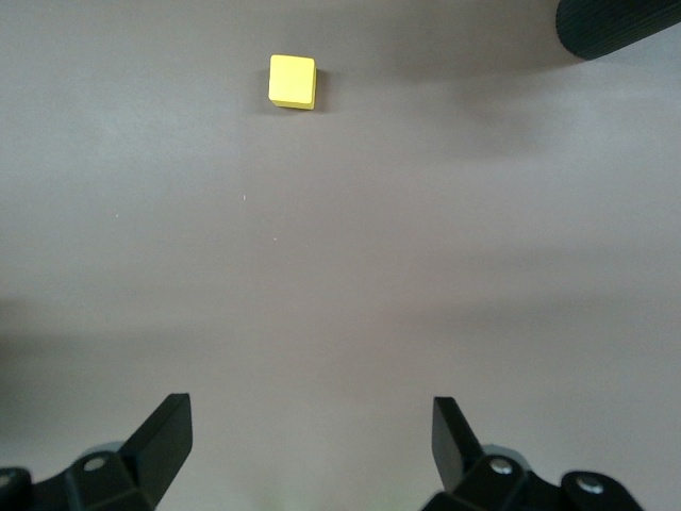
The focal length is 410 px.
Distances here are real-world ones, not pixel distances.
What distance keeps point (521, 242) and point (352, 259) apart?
0.232 m

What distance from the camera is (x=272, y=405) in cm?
61.0

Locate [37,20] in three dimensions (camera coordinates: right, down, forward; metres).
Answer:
(-0.373, -0.288, 0.499)

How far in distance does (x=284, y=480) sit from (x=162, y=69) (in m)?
0.613

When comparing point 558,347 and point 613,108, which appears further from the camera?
point 558,347

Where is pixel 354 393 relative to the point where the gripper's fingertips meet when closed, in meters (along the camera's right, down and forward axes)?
(0.028, 0.141, 0.443)

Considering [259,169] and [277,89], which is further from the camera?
[259,169]

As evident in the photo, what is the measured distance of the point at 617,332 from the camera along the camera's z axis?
58.8 cm

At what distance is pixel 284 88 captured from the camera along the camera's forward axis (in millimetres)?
473

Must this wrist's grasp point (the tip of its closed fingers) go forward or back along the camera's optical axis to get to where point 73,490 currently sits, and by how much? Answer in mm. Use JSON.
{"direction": "back", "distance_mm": 64}

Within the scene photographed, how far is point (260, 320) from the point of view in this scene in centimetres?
58.2

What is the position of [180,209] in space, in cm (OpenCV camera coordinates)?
(-21.8, -6.4, 54.9)

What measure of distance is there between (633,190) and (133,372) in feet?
2.440

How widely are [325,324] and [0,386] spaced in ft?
1.603

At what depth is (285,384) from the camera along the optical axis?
0.604 m

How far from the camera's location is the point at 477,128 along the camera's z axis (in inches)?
20.81

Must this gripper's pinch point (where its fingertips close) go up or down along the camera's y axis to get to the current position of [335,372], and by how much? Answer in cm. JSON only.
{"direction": "down", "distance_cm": 10.7}

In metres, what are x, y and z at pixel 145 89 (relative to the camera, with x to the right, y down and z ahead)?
(-0.250, -0.212, 0.517)

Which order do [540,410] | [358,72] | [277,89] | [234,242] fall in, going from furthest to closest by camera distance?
[540,410], [234,242], [358,72], [277,89]

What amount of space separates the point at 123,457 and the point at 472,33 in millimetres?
559

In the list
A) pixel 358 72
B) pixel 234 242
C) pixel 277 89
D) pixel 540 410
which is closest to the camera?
pixel 277 89

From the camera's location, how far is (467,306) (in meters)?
0.579

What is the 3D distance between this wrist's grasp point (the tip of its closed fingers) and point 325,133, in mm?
426

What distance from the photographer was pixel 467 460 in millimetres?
114

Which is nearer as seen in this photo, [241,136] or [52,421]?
[241,136]

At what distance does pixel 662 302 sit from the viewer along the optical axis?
1.899 feet

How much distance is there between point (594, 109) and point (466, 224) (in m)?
0.216
